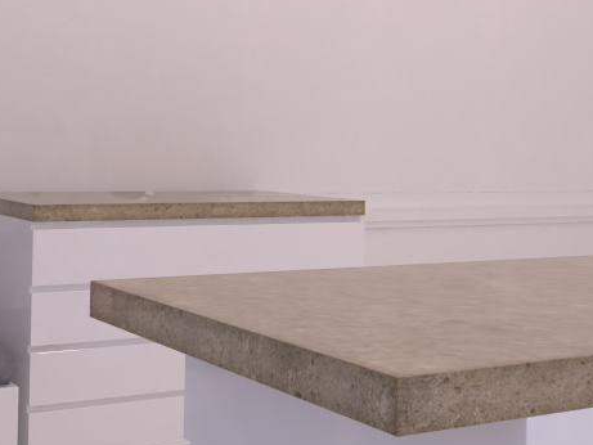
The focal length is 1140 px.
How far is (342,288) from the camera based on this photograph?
1396 mm

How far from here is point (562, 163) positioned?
487cm

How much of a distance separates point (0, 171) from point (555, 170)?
7.78ft

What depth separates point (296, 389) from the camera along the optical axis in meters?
1.01

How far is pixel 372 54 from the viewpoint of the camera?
4.33 m

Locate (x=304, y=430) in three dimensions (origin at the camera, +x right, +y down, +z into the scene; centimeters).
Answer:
(1, 22, 125)

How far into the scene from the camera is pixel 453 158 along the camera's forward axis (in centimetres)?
456

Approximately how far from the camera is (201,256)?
3244mm

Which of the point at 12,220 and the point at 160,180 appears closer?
the point at 12,220

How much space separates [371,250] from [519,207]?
75 cm

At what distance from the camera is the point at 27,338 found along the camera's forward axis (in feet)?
9.95

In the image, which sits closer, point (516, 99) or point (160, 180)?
point (160, 180)

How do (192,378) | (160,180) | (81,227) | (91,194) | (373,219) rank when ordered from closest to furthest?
(192,378) → (81,227) → (91,194) → (160,180) → (373,219)

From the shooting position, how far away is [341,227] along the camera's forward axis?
3477 millimetres

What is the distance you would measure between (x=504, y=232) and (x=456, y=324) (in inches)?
144

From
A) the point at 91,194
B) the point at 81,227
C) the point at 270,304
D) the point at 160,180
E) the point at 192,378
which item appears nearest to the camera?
the point at 270,304

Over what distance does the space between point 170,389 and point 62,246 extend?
52cm

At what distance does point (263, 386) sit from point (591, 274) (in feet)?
1.75

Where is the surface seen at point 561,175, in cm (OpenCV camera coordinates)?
(114, -20, 487)

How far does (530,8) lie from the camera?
4.72 meters

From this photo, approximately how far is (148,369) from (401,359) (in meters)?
2.31

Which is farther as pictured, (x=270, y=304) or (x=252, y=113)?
(x=252, y=113)

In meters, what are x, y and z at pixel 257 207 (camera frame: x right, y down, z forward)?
(-0.11, -0.04, 3.32)
